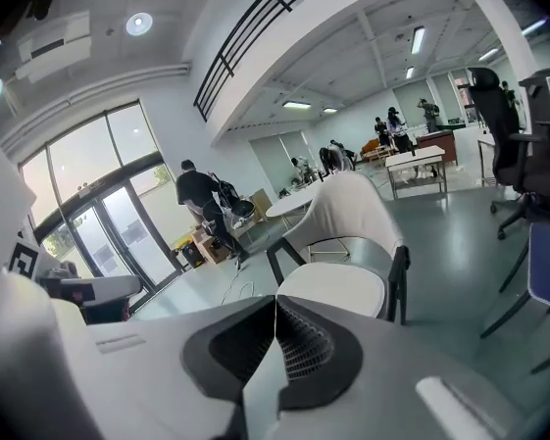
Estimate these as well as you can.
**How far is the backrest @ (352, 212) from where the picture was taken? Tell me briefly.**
From the lens, the backrest @ (352, 212) is about 0.540 metres away.

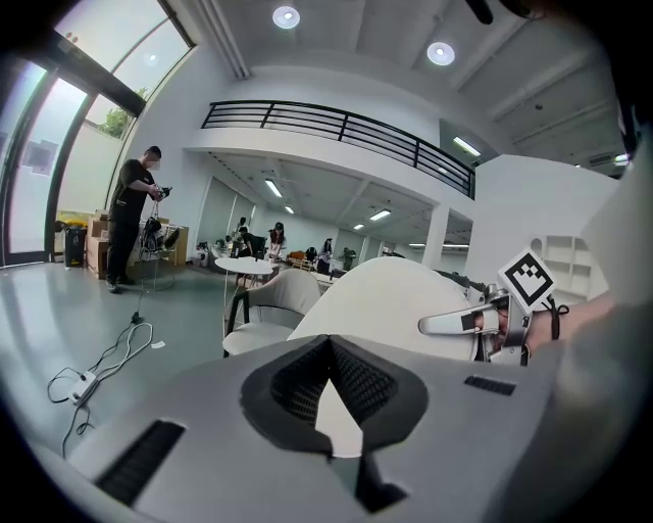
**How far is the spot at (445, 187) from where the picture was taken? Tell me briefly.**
From the lens, the spot at (445, 187) is about 2.333 metres away.

